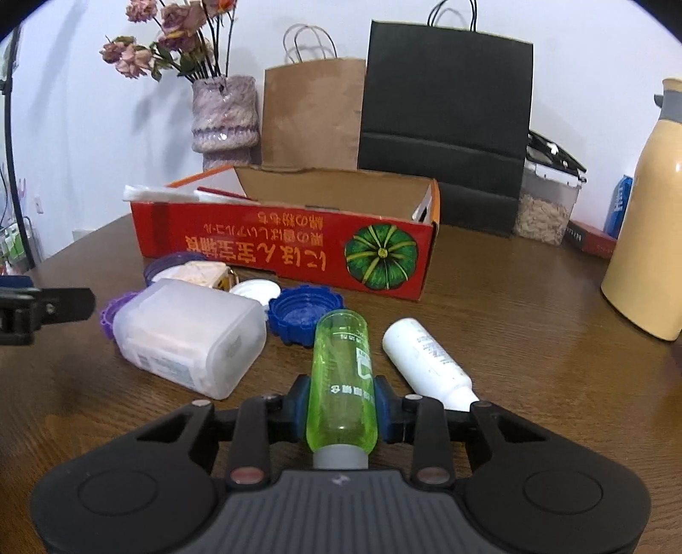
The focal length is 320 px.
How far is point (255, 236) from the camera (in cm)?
27.1
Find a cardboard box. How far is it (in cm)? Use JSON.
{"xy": [346, 229], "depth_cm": 24.5}
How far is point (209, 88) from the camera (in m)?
0.428
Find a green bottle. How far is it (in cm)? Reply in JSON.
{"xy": [342, 412], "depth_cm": 11.2}
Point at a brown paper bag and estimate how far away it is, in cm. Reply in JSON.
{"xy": [311, 100], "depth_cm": 46.5}
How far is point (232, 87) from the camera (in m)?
0.441
